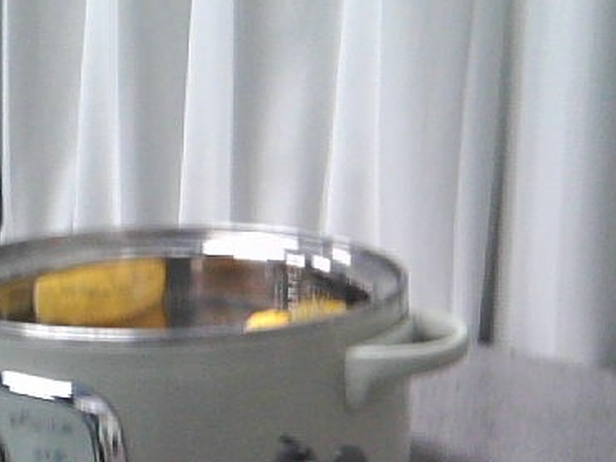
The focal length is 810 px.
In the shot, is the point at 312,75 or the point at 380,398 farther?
the point at 312,75

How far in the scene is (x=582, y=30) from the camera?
0.664 metres

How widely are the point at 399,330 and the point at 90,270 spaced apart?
0.685 ft

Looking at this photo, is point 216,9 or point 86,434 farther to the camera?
point 216,9

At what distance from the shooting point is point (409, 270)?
77.8 centimetres

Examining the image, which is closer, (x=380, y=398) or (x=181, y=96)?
(x=380, y=398)

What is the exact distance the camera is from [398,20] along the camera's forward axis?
2.449 ft

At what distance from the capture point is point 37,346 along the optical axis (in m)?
0.291

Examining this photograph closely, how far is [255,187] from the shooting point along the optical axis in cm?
89.7

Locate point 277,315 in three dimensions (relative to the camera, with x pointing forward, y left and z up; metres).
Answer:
(0.491, 0.019, -0.051)

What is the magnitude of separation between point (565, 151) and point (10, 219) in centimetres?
73.5

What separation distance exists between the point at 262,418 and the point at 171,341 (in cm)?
4.6

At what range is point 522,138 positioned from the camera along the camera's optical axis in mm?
725

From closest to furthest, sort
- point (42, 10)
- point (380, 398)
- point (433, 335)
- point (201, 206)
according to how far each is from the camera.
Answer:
1. point (380, 398)
2. point (433, 335)
3. point (201, 206)
4. point (42, 10)

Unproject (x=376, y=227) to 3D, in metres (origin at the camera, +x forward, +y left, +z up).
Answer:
(0.803, -0.068, 0.003)

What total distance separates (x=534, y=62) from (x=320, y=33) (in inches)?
9.03

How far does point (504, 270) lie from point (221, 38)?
38.3 centimetres

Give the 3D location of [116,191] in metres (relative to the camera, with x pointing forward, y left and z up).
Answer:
(1.001, 0.233, 0.048)

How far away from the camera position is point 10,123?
1.069m

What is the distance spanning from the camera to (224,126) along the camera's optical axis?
0.886 meters

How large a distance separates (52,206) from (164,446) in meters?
0.853

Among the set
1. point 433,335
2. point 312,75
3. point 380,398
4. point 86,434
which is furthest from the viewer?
point 312,75

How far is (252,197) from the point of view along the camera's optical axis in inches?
35.42
